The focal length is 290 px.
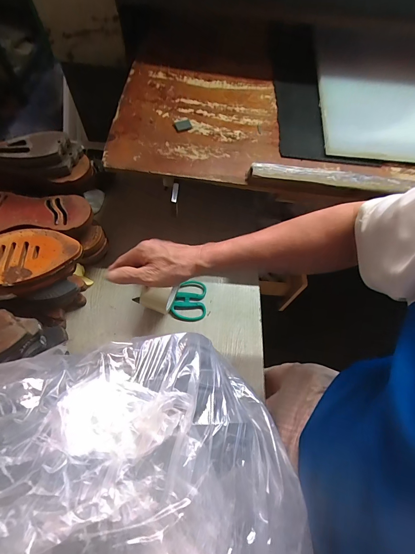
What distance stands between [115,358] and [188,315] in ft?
1.181

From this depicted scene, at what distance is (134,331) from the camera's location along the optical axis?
596 millimetres

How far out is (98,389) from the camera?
235 mm

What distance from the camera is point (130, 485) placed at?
20.4 cm

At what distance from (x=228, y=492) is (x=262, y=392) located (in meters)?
0.344

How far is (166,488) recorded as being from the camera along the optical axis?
0.207 metres

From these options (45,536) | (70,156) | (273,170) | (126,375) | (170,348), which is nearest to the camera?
(45,536)

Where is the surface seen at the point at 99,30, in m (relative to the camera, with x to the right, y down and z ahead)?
(-0.255, -0.580, 0.676)

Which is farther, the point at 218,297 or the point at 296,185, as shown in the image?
the point at 218,297

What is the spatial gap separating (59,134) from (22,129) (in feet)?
5.648

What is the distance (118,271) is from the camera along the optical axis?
0.391 meters

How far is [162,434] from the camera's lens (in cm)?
22.1

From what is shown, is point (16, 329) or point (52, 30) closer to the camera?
point (16, 329)

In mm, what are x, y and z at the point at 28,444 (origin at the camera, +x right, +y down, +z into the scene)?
(-126, 118, 202)

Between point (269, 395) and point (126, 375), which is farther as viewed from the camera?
point (269, 395)

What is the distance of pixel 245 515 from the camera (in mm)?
221

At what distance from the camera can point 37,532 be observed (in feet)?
0.591

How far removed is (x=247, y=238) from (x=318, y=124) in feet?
1.292

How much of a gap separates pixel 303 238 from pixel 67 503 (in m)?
0.350

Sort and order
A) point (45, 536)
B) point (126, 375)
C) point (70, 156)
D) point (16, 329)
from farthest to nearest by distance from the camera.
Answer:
1. point (70, 156)
2. point (16, 329)
3. point (126, 375)
4. point (45, 536)

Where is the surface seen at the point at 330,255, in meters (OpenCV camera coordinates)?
(0.166, -0.029, 0.389)

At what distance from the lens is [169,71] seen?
2.121ft

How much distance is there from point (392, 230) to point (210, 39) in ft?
2.311
